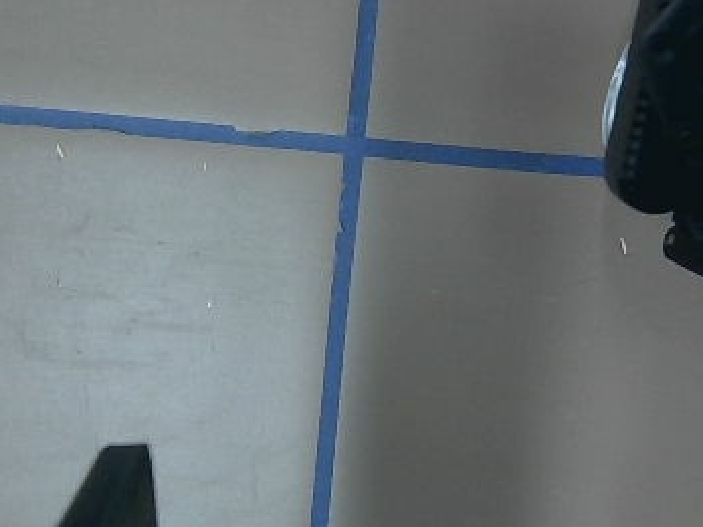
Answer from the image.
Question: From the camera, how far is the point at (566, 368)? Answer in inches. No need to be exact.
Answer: Approx. 20 inches.

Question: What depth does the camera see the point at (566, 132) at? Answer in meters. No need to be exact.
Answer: Approx. 0.50 meters.

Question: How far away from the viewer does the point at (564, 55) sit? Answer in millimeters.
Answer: Approx. 492 millimeters.

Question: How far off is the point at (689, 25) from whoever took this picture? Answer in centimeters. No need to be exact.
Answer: Approx. 25 centimeters.

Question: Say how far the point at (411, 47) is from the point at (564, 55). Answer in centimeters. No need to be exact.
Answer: Approx. 8 centimeters.

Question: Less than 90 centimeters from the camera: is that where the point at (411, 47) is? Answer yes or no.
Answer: Yes.

